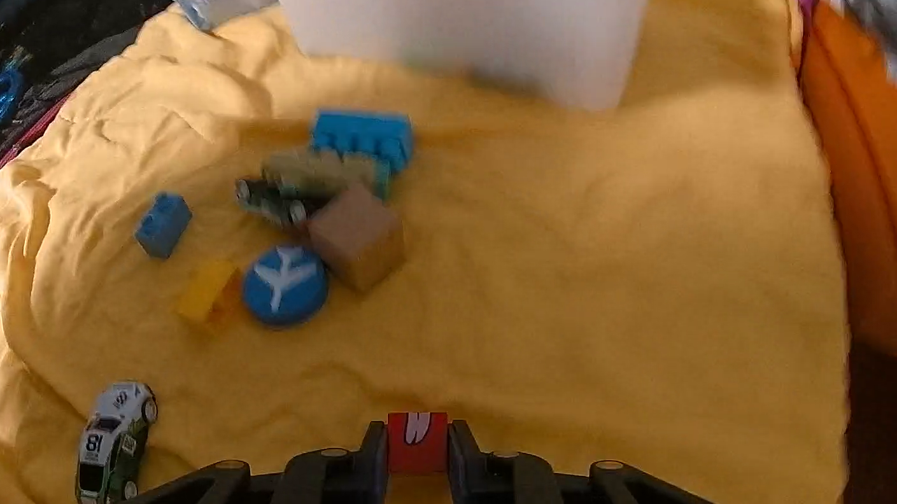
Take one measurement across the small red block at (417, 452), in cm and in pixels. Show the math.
Physical size ≈ 1.9 cm
Edges: (417, 412), (417, 475)
Apparent size = 475 - 412 = 63 px
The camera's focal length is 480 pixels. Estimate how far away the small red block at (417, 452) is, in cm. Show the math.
Distance from the camera = focal length · physical size / apparent size = 480 · 1.9 / 63 = 14.5 cm
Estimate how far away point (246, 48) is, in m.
0.324
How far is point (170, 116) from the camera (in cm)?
28.5
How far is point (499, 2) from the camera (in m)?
0.209
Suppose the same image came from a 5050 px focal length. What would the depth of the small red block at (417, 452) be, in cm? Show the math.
Distance from the camera = focal length · physical size / apparent size = 5050 · 1.9 / 63 = 152.3 cm
